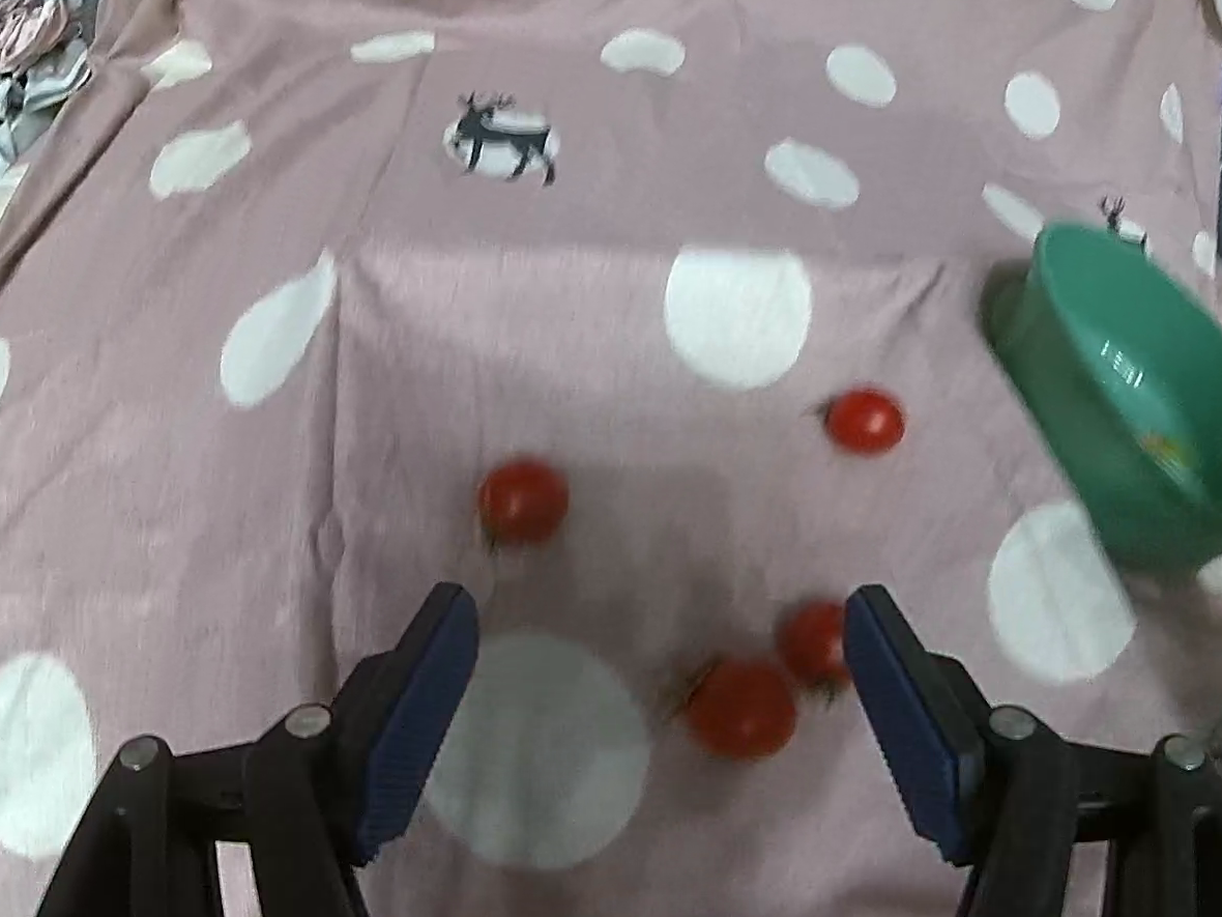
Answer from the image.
Any idea how wide the dark red tomato at 524,495 is, in millimeters? A rough figure will do.
Answer: 28
Which object, the dark red tomato at 524,495 or the green bowl, has more distance to the camera?
Answer: green bowl
